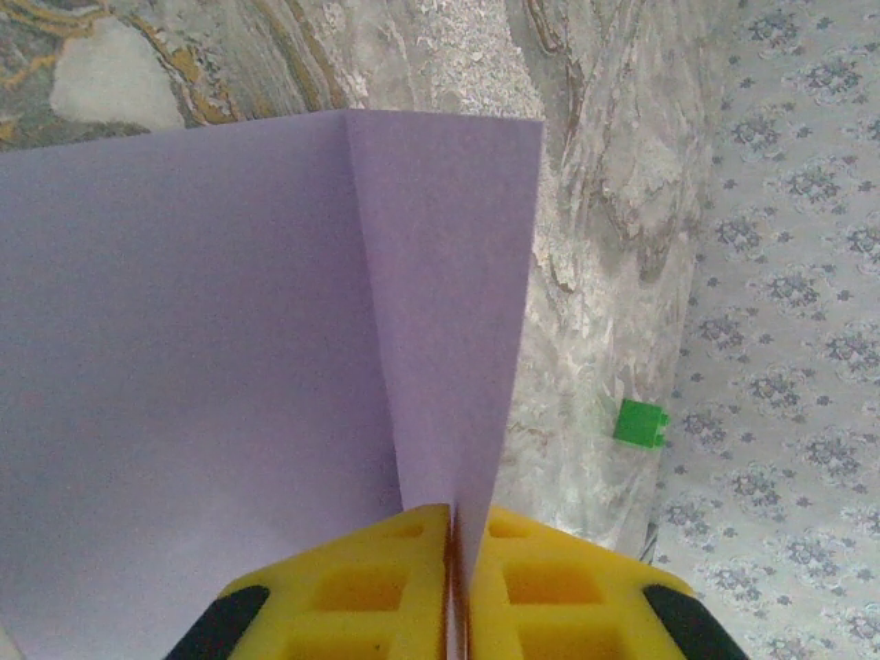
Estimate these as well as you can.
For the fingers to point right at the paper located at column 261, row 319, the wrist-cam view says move up.
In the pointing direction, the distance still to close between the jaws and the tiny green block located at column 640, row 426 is 26 centimeters.
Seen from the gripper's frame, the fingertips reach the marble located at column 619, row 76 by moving 9 centimeters to the right, 7 centimeters up and 25 centimeters forward.
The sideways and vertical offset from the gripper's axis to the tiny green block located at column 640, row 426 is 14 centimeters to the right and 16 centimeters down.
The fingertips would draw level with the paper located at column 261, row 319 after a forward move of 3 centimeters.
